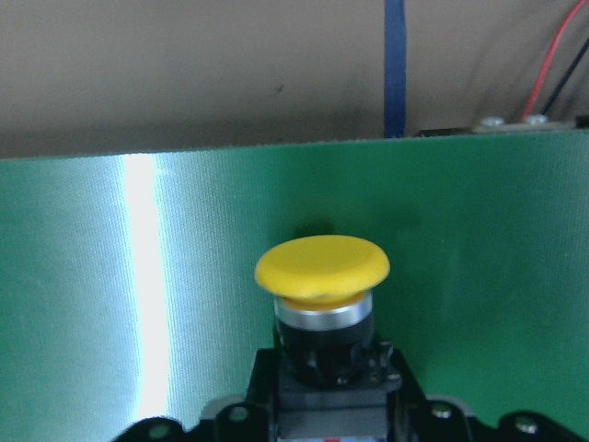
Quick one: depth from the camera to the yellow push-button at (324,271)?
0.125 m.

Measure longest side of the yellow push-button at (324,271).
0.041 m.

